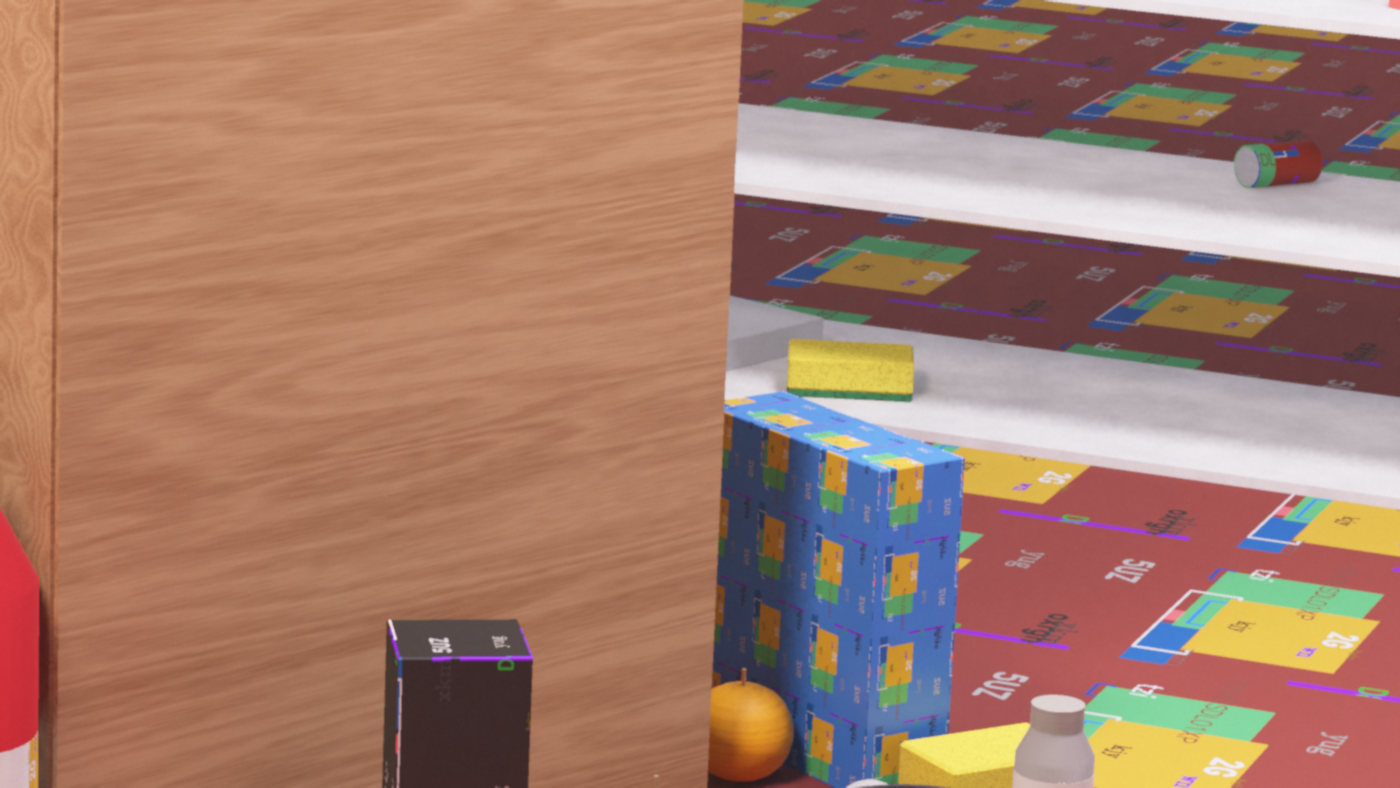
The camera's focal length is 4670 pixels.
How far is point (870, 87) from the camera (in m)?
4.877
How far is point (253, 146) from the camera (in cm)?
233.6
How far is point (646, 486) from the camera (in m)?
2.600
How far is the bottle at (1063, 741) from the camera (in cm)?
261.0
